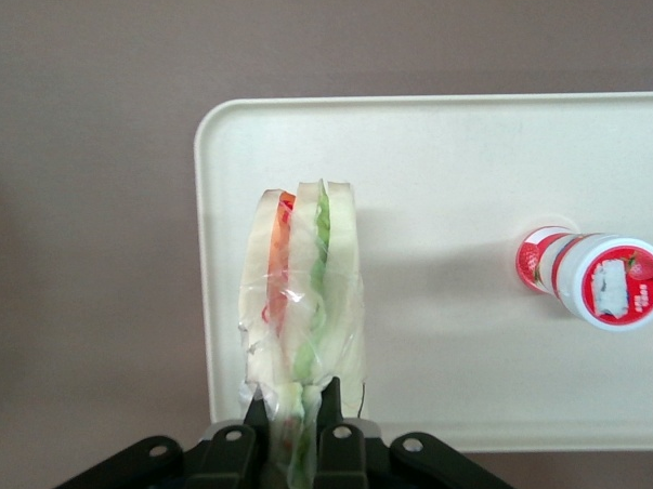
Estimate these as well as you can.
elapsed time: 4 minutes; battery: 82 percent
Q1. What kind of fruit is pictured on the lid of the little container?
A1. The lid has a red strawberry printed on it.

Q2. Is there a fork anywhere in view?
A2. No, there isn't.

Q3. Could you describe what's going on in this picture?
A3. A black gripper is at a sandwich in clear wrapping, which has white bread with orange-red and green fillings. A pale tray with rounded corners lies beneath, and a small red and white container rests on its side at the right. The surface around the tray is a plain brownish grey.

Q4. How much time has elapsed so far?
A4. 4 minutes

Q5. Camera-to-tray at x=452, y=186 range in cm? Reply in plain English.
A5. It's 30.4 cm away.

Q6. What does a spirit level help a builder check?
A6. It shows whether a surface is perfectly horizontal or vertical.

